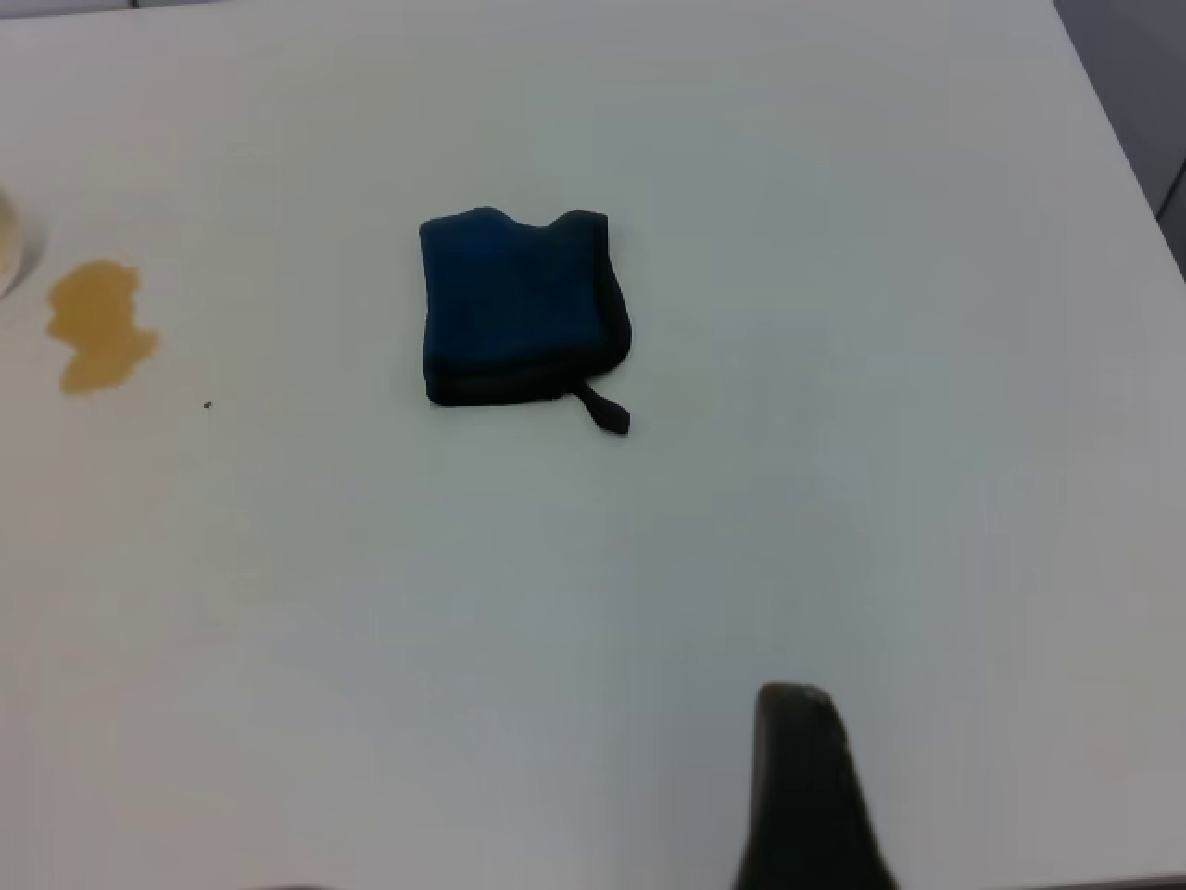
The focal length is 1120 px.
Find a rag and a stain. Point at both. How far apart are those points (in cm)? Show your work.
Rag: at (517, 308), depth ≈ 59.7 cm
Stain: at (102, 327), depth ≈ 62.0 cm
Difference in the image plane ≈ 22.7 cm
Depth difference = 62.0 - 59.7 = 2.3 cm
Straight-line distance = √(difference in the image plane² + depth difference²) = √(22.7² + 2.3²) = 22.8 cm
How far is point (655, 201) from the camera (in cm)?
65.9
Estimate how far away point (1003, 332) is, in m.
0.60
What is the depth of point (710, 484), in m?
0.55
